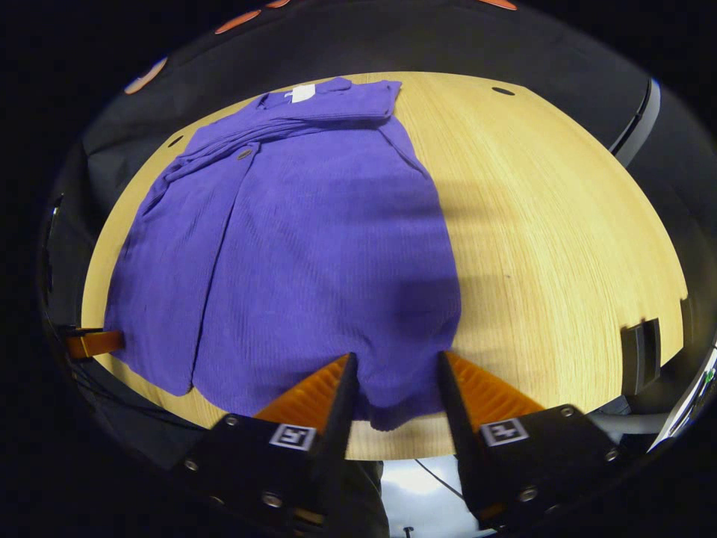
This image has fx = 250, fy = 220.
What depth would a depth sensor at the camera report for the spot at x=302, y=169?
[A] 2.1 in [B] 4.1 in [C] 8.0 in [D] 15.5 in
C
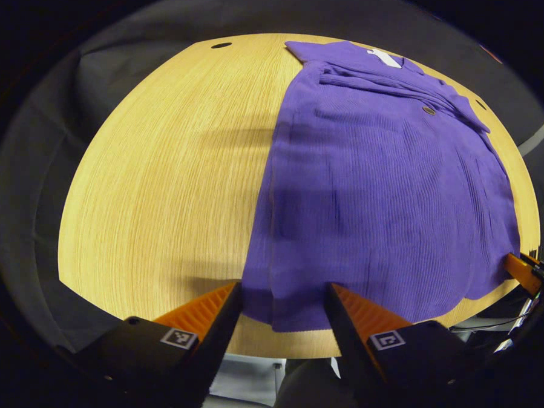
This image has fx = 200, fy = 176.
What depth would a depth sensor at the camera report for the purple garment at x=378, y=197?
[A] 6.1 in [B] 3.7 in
A
